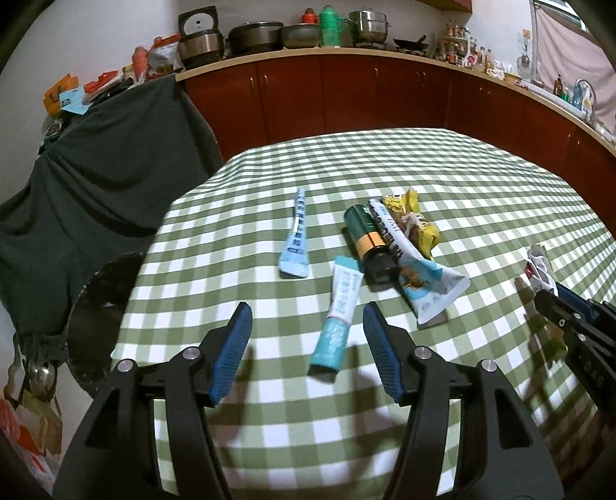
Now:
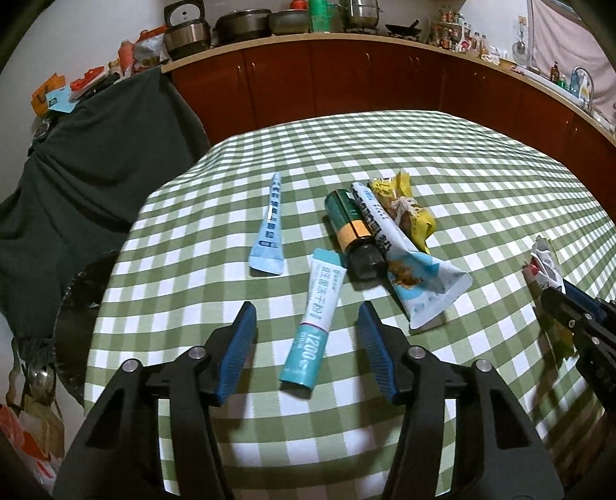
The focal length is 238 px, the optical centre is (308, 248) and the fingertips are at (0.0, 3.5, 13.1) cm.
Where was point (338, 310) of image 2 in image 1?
[356, 308]
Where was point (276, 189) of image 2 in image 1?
[301, 202]
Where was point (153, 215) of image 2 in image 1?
[179, 221]
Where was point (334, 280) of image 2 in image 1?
[354, 283]
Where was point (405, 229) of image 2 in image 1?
[413, 241]
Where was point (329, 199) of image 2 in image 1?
[348, 212]
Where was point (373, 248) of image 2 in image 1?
[387, 255]
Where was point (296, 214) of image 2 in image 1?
[318, 225]
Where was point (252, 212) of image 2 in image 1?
[278, 222]
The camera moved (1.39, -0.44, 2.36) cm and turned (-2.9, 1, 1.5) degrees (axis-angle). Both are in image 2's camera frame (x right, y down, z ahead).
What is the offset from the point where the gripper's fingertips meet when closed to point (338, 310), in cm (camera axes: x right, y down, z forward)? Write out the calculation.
Match in image 1: (356, 308)
Lens distortion: small
Corrected for the turn = (356, 308) rotated by (2.9, -1, -1.5) degrees = (353, 294)
Disparity in y = 294 - 310 = -16 px
Pixels from centre = 294 - 248 = 46 px
Depth = (focal length × move down - pixels from centre × move ahead) / disparity = (238 × (-0.44) - 46 × 2.36) / (-16) = (-104.72 - 108.56) / (-16) = -213.28 / (-16) = 13.3 cm
Right of the camera = (x - centre x) × depth / focal length = (338 - 308) × 13.3 / 238 = 1.7 cm
Down from the camera = (y - centre y) × depth / focal length = (310 - 248) × 13.3 / 238 = 3.5 cm
From the fingertips = (right, down, depth) - fingertips = (1.7, 3.5, 13.3) - (0.0, 3.5, 13.1) = (1.7, 0.0, 0.2) cm
Would the fingertips close on that exact spot? yes
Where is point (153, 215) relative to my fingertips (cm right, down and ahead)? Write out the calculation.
Match in image 1: (179, 221)
Lens distortion: too large to triangulate
Estimated depth ≈ 21.0 cm
Right of the camera ≈ -16.4 cm
Down from the camera ≈ -3.5 cm
From the fingertips = (right, down, depth) - fingertips = (-16.4, -3.5, 21.0) - (0.0, 3.5, 13.1) = (-16.4, -7.0, 7.9) cm
Would the fingertips close on that exact spot? no
